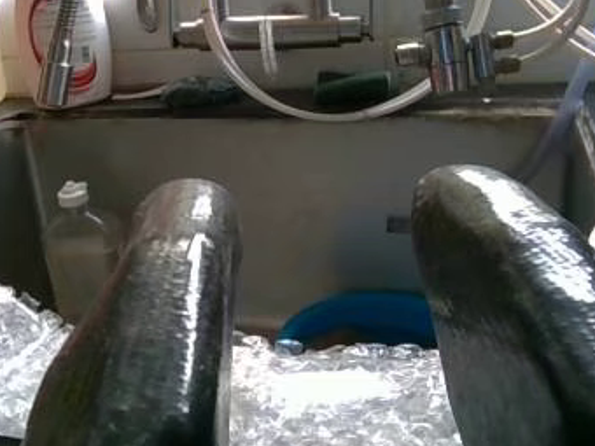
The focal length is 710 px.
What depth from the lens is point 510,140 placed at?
1.923 ft

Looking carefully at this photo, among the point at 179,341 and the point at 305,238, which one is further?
the point at 305,238

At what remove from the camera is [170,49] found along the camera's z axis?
0.709 metres

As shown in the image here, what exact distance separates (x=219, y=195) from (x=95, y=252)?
2.009 feet

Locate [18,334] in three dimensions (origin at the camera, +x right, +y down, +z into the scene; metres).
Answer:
(-0.089, 0.036, 0.218)

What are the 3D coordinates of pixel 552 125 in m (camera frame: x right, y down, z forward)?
(0.195, -0.077, 0.564)

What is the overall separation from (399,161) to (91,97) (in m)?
0.321

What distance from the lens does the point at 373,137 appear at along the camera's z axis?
616mm

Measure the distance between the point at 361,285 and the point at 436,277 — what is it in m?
0.594

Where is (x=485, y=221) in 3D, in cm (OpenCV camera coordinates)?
(2.1, 0.0, 8.2)

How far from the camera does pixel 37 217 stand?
738 mm

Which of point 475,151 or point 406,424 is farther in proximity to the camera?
point 475,151

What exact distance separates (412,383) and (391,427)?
0.018m

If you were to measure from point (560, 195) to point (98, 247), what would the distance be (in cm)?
41.7

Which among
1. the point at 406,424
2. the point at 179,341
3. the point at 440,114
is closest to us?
the point at 179,341

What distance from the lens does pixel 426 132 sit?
602 mm

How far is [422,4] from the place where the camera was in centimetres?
59.7

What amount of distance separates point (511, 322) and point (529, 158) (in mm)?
545

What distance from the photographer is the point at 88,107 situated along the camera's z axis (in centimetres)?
70.4

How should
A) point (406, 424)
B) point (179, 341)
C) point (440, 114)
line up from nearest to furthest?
point (179, 341) < point (406, 424) < point (440, 114)

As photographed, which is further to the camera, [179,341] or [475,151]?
[475,151]

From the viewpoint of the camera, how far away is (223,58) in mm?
613

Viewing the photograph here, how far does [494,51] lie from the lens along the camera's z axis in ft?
1.460
